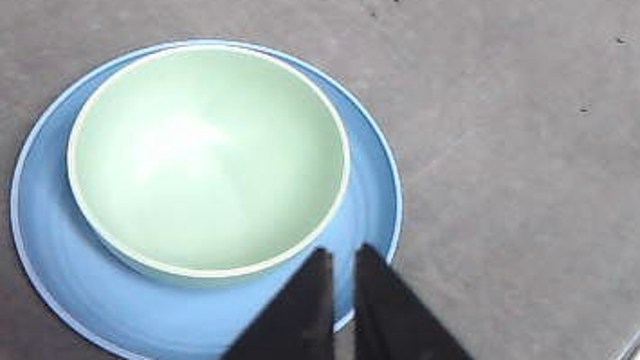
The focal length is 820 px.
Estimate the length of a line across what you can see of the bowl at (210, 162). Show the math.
True span ≈ 14.1 cm
Opposite edges: (67, 162), (348, 162)
Span in pixels = 348 − 67 = 281 px
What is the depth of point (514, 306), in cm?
44.2
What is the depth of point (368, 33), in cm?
55.2
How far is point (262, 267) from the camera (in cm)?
39.9
